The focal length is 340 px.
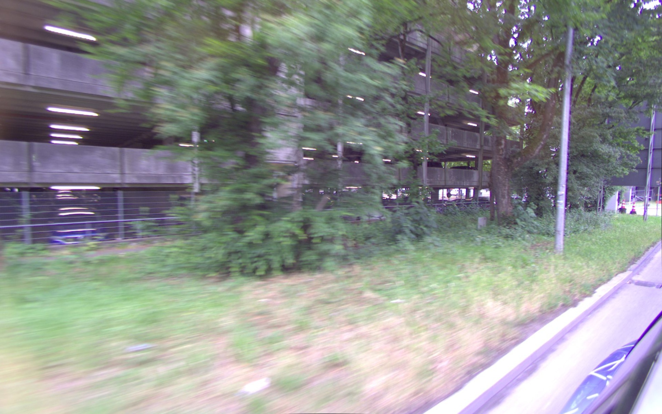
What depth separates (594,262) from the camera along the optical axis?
665cm

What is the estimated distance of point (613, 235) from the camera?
9706mm

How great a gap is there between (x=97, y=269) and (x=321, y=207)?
510cm

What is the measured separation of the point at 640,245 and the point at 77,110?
19.0 meters

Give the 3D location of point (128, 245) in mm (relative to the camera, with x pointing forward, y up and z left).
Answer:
(11829, -1404, 6849)

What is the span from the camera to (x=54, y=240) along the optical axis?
450 inches

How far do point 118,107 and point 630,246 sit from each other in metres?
11.7

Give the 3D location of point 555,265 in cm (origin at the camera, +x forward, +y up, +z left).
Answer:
(646, -113, -432)

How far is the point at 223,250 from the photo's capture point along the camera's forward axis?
6.26 metres

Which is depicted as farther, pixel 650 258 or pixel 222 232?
pixel 650 258

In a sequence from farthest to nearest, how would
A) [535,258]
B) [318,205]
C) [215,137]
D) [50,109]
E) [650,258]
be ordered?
[50,109] → [650,258] → [535,258] → [318,205] → [215,137]

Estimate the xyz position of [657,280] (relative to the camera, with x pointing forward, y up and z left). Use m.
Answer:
(6.65, -1.45, -6.43)

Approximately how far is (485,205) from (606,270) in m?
25.6

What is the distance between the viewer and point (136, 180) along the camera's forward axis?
12250 mm

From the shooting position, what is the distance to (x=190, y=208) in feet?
20.6

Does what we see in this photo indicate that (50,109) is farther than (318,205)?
Yes

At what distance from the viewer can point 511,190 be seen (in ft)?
48.7

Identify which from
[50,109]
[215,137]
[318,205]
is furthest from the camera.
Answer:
[50,109]

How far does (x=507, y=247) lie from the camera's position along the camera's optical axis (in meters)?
8.88

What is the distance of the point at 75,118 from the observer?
1592 centimetres

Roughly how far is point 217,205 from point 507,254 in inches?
241

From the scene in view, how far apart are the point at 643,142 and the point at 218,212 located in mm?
19044
